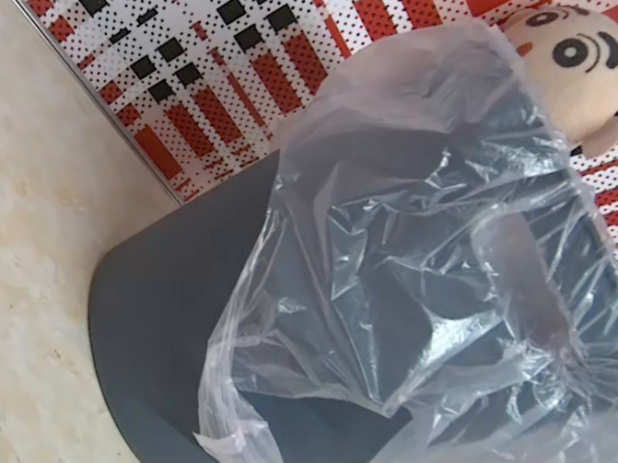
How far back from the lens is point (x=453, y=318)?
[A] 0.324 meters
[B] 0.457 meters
[A]

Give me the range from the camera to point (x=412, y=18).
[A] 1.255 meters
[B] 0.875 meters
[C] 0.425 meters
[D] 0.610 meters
[D]

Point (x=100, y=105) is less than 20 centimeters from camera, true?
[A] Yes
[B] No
[B]

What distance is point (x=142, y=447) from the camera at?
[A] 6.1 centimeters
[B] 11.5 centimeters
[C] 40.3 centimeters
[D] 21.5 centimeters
[C]

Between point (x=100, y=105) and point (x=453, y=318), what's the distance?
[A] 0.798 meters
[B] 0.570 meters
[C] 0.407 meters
[C]

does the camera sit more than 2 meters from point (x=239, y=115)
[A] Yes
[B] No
[B]

